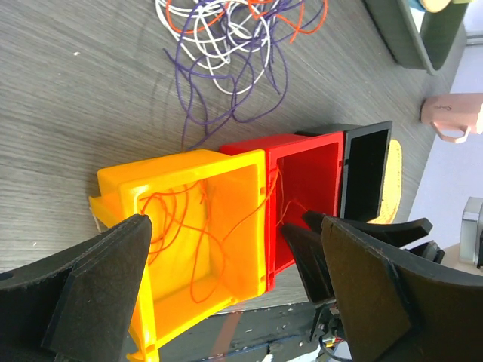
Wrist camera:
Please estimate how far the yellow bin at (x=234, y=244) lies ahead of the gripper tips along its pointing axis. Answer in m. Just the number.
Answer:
0.054
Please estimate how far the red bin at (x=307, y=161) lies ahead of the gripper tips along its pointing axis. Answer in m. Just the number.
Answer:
0.159
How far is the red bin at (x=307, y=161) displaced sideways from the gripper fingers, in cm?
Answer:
8.1 to the right
